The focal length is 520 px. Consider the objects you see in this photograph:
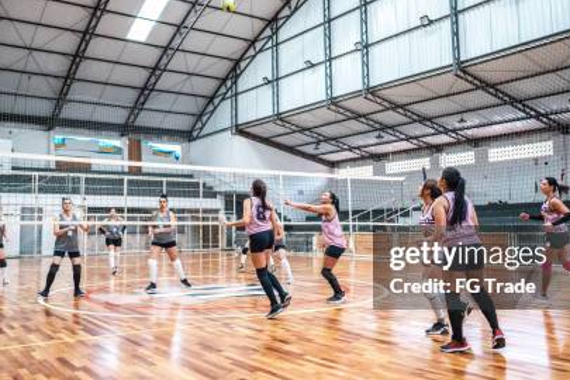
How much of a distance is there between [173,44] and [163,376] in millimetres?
23845

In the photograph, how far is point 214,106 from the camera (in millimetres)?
31714

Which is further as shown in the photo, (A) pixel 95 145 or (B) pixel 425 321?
(A) pixel 95 145

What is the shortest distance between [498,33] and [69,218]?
52.0ft

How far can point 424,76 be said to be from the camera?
68.3 ft

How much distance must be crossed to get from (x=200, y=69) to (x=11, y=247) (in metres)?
12.9

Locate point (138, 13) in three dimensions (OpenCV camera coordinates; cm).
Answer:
(-664, -803, 2364)

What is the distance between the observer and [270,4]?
2617 cm

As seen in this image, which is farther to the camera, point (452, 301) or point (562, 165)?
point (562, 165)

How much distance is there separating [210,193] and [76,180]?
7.16 meters

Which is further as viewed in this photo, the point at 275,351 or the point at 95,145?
the point at 95,145

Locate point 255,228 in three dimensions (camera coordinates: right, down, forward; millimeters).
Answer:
(-388, 507, 6946)

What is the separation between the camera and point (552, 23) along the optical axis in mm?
17056

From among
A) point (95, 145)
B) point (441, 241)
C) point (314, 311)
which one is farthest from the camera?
point (95, 145)

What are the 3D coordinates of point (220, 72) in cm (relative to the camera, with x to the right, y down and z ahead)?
(-368, -671, 2967)

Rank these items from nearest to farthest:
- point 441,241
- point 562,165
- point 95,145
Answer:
point 441,241 → point 562,165 → point 95,145

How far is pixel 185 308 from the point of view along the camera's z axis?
7920mm

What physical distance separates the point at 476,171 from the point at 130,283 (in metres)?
20.5

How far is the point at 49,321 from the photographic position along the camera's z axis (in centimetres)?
708

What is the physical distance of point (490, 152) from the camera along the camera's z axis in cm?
2627

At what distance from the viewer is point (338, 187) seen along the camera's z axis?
105 ft

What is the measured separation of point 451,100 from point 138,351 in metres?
20.8

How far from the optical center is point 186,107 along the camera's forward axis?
3144 cm
